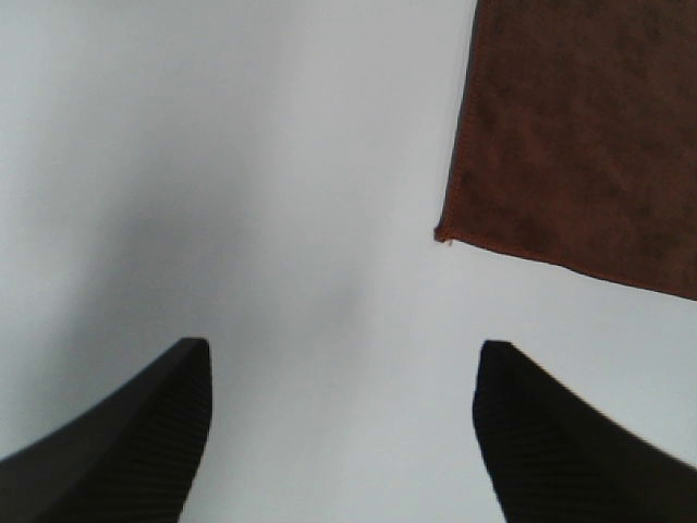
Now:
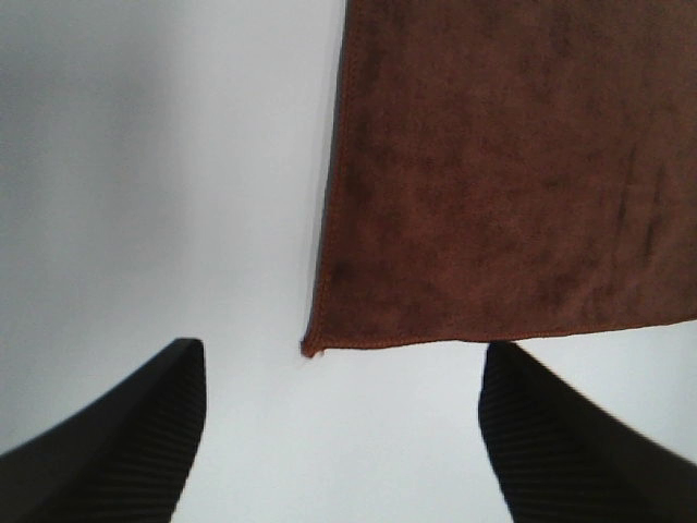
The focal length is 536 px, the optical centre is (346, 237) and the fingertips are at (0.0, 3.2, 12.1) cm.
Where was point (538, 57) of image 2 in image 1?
[632, 39]
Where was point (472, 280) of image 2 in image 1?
[578, 214]
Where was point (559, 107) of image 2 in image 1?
[652, 83]
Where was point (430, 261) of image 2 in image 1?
[542, 187]
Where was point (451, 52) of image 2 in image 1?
[559, 23]
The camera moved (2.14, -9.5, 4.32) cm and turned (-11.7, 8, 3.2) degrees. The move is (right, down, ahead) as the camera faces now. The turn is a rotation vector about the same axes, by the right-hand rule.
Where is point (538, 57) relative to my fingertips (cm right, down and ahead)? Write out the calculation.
Match in image 1: (632, 39)
Lens distortion: small
Corrected for the turn = (632, 39) rotated by (11.7, -8, -3.2) degrees = (551, -95)
Shift in y = -95 - 57 = -152 px
Pixels from centre = -95 - 237 = -332 px
Depth = (focal length * move down - pixels from centre * move ahead) / shift = (536 * (-9.5) - (-332) * 4.32) / (-152) = (-5092 - (-1434.24)) / (-152) = -3657.76 / (-152) = 24.1 cm
Right of the camera ≈ 8.5 cm
Down from the camera ≈ -8.0 cm
Offset = (right, down, depth) - fingertips = (8.5, -8.0, 24.1) - (0.0, 3.2, 12.1) = (8.5, -11.2, 12.0) cm
Between the fingers? no
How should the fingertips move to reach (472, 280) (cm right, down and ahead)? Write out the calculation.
Match in image 1: (578, 214)
Lens distortion: small
Corrected for the turn = (578, 214) rotated by (11.7, -8, -3.2) degrees = (495, 95)
Shift in y = 95 - 280 = -185 px
Pixels from centre = 95 - 237 = -142 px
Depth = (focal length * move down - pixels from centre * move ahead) / shift = (536 * (-9.5) - (-142) * 4.32) / (-185) = (-5092 - (-613.44)) / (-185) = -4478.56 / (-185) = 24.2 cm
Right of the camera = (x - centre x) * depth / focal length = (472 - 346) * 24.2 / 536 = 5.7 cm
Down from the camera = (y - centre y) * depth / focal length = (280 - 237) * 24.2 / 536 = 1.9 cm
Offset = (right, down, depth) - fingertips = (5.7, 1.9, 24.2) - (0.0, 3.2, 12.1) = (5.7, -1.3, 12.1) cm
Between the fingers? no
